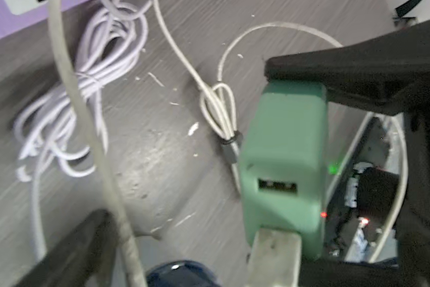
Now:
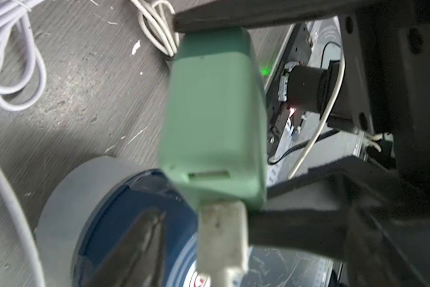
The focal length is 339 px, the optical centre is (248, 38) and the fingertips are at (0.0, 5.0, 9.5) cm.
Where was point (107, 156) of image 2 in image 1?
[151, 237]
